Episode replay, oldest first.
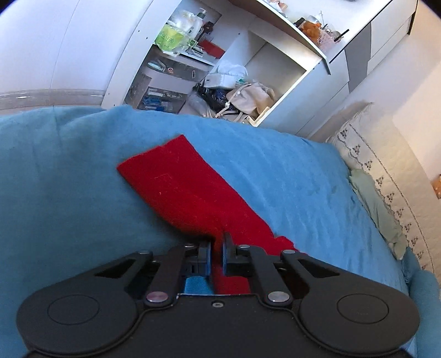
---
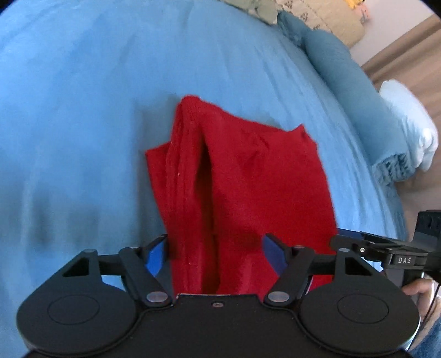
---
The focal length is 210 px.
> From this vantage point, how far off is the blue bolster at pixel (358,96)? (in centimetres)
58.0 centimetres
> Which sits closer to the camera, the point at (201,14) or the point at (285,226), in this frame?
the point at (285,226)
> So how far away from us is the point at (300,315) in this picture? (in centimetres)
4.7 centimetres
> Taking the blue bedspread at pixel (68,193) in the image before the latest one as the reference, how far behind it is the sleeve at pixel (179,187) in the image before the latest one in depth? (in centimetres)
5.1 centimetres
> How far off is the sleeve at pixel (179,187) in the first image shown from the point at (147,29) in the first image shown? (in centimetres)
60.3 centimetres
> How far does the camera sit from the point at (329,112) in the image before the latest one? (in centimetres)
132.7 centimetres
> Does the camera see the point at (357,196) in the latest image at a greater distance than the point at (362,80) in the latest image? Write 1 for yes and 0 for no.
0
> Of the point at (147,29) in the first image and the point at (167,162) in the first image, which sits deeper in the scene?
the point at (147,29) in the first image
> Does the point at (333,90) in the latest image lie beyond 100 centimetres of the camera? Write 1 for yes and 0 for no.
0
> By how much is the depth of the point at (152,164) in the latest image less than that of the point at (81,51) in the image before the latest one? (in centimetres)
31.7 centimetres
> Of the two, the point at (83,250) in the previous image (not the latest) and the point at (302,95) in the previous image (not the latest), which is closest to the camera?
the point at (83,250) in the previous image (not the latest)
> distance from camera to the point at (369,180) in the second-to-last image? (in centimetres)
100.6 centimetres
